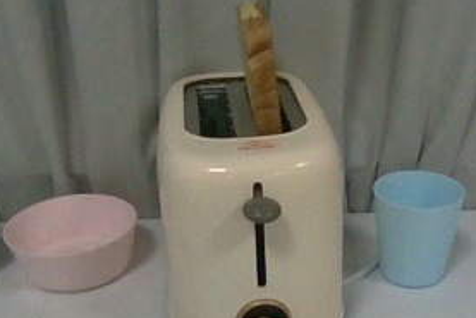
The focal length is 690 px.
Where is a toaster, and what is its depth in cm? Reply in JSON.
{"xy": [251, 201], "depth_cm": 43.0}
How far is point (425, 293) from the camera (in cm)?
58.8
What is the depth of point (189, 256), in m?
0.471
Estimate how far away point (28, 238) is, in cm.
63.7
